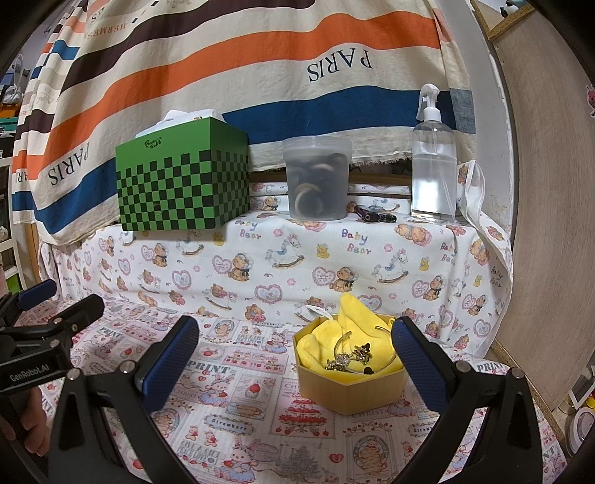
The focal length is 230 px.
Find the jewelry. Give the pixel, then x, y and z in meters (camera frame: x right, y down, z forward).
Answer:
[349, 359], at (0.055, 0.111, 0.210)

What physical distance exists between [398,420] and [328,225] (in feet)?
0.722

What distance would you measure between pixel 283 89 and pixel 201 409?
42.6 centimetres

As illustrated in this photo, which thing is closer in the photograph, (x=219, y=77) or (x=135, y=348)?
(x=135, y=348)

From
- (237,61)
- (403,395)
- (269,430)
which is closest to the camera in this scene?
(269,430)

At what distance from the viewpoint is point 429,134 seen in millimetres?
251

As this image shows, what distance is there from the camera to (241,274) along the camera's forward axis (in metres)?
0.288

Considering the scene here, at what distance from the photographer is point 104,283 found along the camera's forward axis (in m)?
0.338

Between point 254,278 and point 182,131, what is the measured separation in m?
0.205

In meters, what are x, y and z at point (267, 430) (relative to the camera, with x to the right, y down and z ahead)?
(-0.023, 0.149, 0.145)

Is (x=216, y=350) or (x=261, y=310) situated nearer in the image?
(x=216, y=350)

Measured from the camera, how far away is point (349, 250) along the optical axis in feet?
0.851

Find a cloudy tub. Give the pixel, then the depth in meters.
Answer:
[317,177], 0.264 meters

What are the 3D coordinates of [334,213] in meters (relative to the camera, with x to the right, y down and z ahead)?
(0.048, -0.047, 0.280)

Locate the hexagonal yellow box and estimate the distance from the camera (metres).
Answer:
[349,387], 0.148 metres

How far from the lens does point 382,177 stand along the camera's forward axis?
1.197ft

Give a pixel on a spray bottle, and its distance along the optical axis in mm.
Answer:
(433, 163), 263 mm

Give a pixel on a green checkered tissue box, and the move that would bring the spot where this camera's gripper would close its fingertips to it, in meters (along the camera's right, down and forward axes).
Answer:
[182,182], offset (-0.135, -0.118, 0.109)

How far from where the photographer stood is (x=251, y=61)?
267 millimetres

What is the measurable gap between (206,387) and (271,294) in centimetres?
14.3

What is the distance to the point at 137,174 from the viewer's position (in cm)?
24.1

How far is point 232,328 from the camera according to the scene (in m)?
0.292
